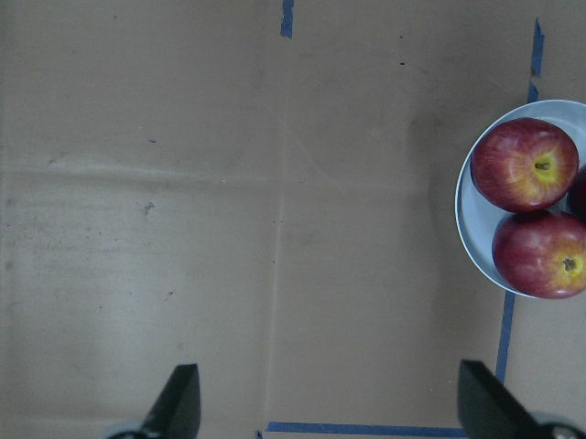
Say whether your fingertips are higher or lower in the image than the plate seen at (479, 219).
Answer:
Lower
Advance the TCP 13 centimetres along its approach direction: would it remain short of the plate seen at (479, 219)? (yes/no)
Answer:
Yes
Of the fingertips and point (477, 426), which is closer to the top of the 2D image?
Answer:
The fingertips
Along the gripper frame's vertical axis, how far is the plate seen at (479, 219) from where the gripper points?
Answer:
Up: 3.4 centimetres
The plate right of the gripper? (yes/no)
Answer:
Yes
